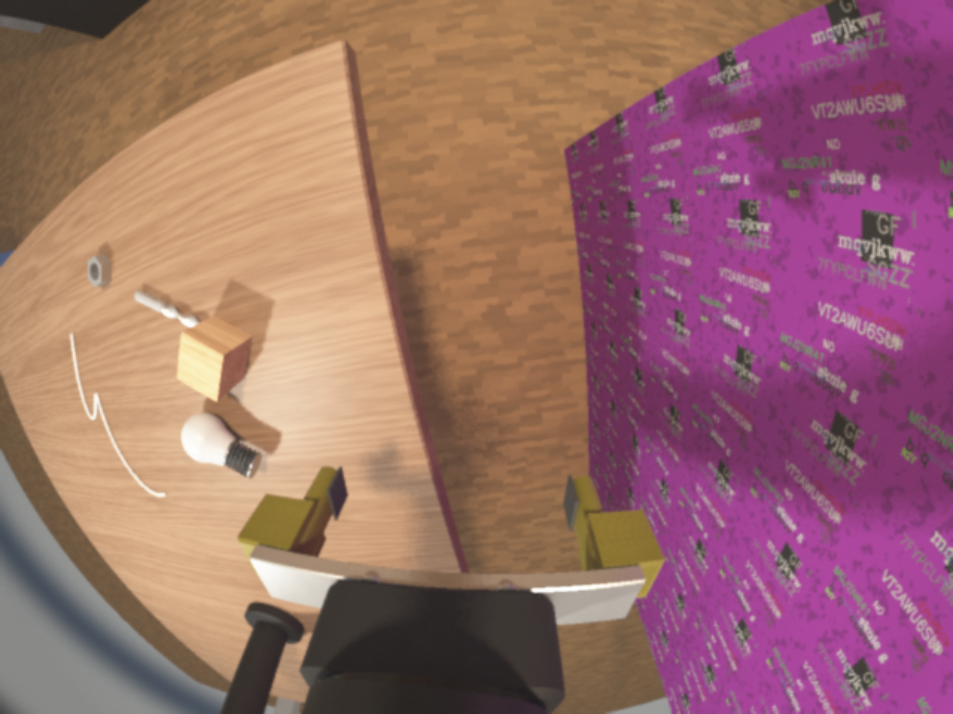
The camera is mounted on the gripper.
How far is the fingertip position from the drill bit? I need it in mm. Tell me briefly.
280 mm, roughly.
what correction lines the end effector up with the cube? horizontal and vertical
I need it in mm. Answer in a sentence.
The move is 173 mm to the left and 14 mm up.
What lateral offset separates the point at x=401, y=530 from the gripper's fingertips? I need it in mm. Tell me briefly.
For the point at x=401, y=530: 64 mm to the left.
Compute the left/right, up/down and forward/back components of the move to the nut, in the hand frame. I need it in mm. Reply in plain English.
326 mm to the left, 87 mm up and 115 mm forward from the fingertips.
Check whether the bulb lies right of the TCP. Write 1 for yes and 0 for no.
0
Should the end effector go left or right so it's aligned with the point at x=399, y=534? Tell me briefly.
Left, I think.
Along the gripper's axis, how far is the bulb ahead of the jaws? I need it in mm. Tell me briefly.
99 mm from the fingertips.
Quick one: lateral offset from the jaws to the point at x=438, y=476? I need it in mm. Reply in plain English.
28 mm to the left to line up with the point at x=438, y=476.
